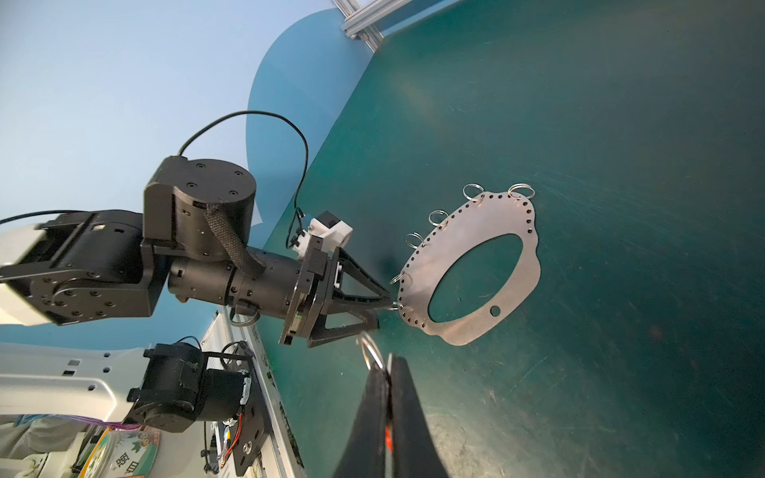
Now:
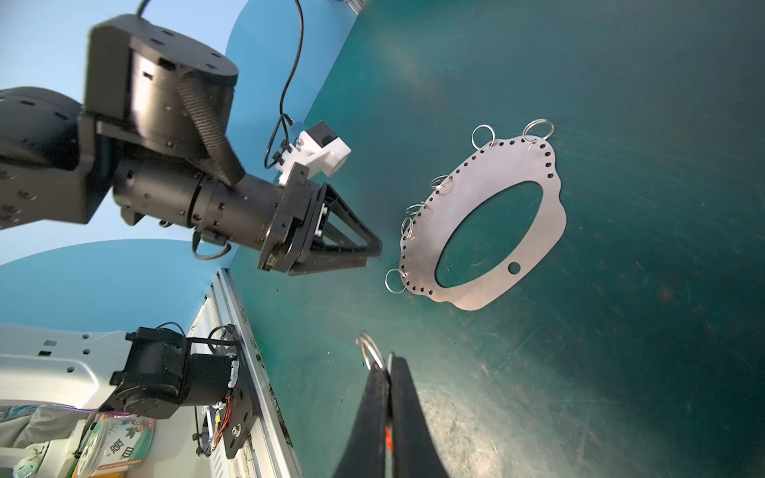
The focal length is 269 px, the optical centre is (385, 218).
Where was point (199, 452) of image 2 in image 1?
[206, 469]
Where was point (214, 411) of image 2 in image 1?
[224, 428]
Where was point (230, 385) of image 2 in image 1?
[241, 401]
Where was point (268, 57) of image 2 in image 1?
[290, 89]
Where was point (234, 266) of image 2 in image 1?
hidden
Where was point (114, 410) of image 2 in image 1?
[132, 423]
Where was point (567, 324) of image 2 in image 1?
[568, 356]
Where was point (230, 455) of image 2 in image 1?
[239, 473]
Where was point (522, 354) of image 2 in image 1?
[527, 382]
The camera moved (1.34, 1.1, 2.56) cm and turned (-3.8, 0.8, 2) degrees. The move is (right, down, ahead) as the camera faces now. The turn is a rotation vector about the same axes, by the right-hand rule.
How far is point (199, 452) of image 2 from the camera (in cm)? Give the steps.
In image 1: (206, 469)
Lens distortion: small, but non-square pixels can throw off triangulation
Estimated depth ~ 39.6 cm
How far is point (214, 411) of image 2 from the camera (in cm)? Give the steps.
In image 1: (224, 428)
Lens distortion: small, but non-square pixels can throw off triangulation
Estimated depth ~ 39.9 cm
